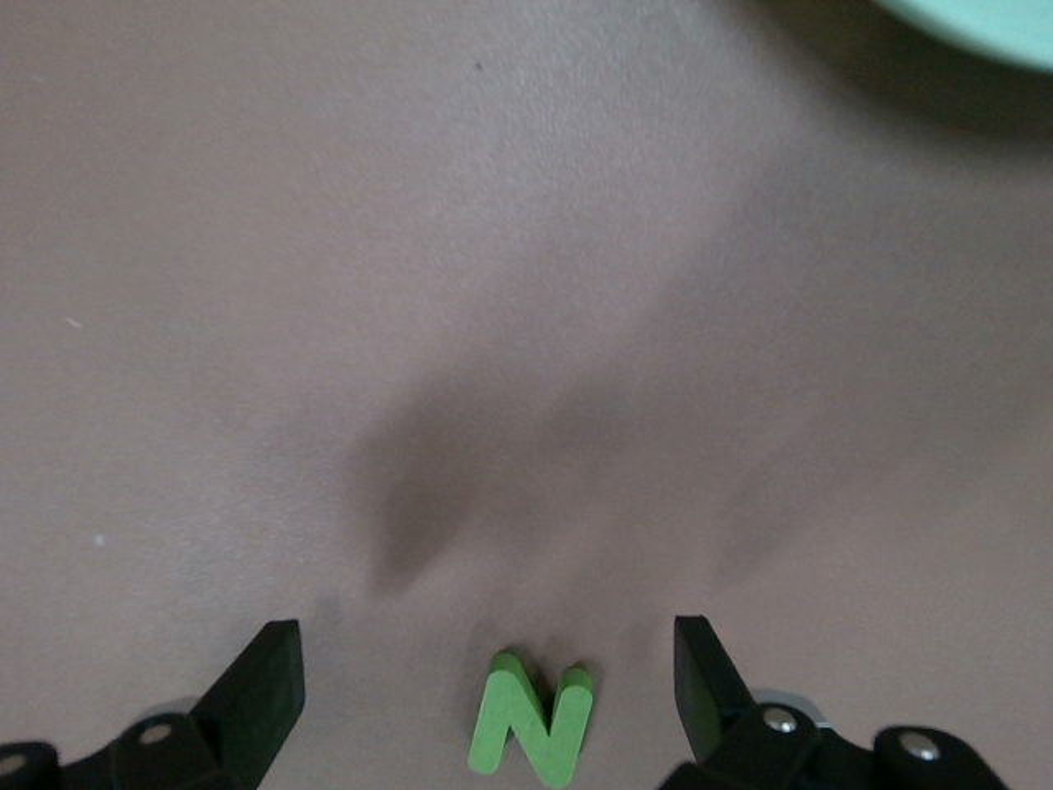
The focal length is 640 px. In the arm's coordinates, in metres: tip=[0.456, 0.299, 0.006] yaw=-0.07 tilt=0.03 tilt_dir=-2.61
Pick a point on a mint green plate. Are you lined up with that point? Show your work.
Mint green plate: pixel (989, 25)
Where the gripper would land: (491, 608)
Offset right in the picture ~ 0.106 m
Offset up in the picture ~ 0.136 m
Picture right, in the arm's axes = (cos(yaw), sin(yaw)) = (cos(-0.07), sin(-0.07)) = (0.998, -0.070)
Picture up, in the arm's axes = (-sin(yaw), cos(yaw)) = (0.070, 0.998)
Move = offset right * picture right + offset up * picture up = 0.106 * (0.998, -0.070) + 0.136 * (0.070, 0.998) = (0.115, 0.128) m
Goal = tip + move = (0.456, 0.299) + (0.115, 0.128) = (0.571, 0.427) m
Distance to move = sqrt(0.115**2 + 0.128**2) = 0.172 m
Lined up (within 0.02 m)? 0.172 >= 0.02, so no
